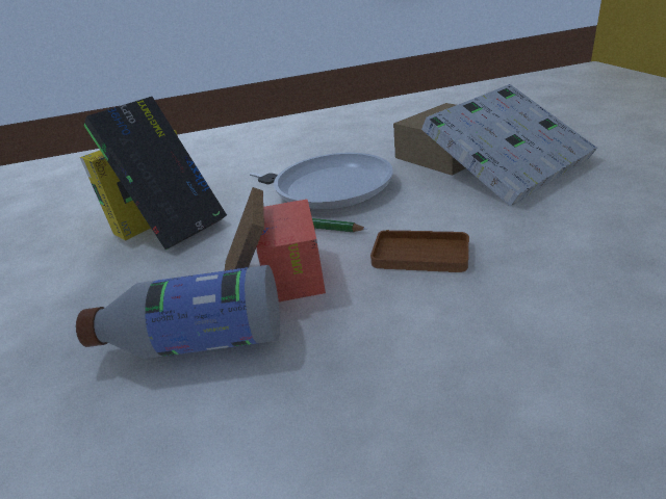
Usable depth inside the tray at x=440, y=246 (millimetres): 8
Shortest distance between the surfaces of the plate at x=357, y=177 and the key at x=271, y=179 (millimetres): 22
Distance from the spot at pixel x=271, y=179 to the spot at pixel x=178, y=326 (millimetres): 345
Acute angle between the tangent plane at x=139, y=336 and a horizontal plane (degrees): 75
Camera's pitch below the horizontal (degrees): 32
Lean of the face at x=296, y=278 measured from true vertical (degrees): 0
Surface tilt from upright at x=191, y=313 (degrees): 38
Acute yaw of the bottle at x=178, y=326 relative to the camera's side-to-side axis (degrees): 4
